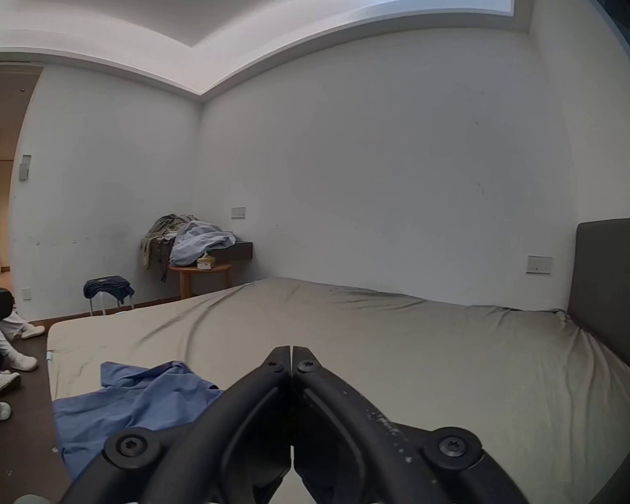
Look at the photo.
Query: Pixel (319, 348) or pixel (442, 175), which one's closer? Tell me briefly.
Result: Pixel (319, 348) is closest.
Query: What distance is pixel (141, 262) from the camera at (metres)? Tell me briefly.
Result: 1.79 m or so.
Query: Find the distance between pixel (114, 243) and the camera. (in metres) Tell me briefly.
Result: It's 1.55 m away.
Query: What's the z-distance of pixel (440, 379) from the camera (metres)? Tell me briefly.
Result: Estimated at 0.51 m.
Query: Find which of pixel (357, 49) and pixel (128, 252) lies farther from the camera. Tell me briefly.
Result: Pixel (128, 252), I'd say.
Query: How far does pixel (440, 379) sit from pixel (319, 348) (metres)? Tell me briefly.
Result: 0.38 m or so.
